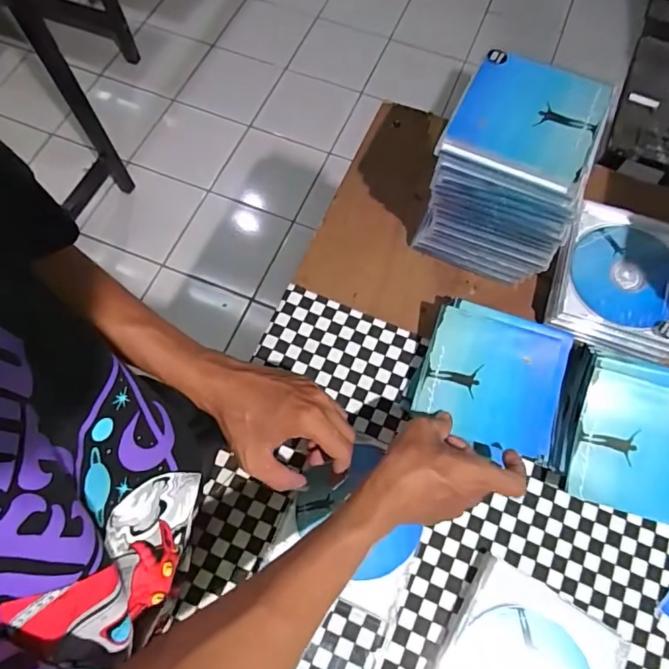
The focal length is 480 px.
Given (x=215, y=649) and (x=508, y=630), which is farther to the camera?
(x=508, y=630)

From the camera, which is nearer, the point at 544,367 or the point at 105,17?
the point at 544,367

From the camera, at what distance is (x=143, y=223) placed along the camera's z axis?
65.66 inches

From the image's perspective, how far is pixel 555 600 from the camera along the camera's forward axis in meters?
0.422

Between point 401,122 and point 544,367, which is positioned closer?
point 544,367

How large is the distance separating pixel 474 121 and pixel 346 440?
29.5 cm

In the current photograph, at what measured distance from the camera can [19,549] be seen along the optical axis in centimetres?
18.6

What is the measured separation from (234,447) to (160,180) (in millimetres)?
1528

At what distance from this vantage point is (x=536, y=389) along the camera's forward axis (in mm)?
467

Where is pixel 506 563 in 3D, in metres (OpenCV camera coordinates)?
(0.154, 0.205, 0.431)

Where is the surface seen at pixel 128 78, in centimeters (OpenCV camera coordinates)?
(-82.0, -102.0, 190.1)

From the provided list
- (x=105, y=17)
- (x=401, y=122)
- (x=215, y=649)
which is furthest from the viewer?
(x=105, y=17)

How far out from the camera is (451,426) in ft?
1.451

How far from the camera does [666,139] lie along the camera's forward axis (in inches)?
24.77

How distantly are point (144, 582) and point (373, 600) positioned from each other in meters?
0.203

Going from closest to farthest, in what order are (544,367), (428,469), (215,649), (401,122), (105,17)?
(215,649), (428,469), (544,367), (401,122), (105,17)

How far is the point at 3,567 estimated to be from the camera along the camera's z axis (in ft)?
0.619

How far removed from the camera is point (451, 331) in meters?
0.475

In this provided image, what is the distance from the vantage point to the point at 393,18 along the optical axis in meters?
1.828

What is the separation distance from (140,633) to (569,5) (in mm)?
2585

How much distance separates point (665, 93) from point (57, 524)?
83.7 centimetres

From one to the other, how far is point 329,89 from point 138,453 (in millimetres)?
1859

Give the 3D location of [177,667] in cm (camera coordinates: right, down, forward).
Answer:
(-8.4, 17.8, 25.4)
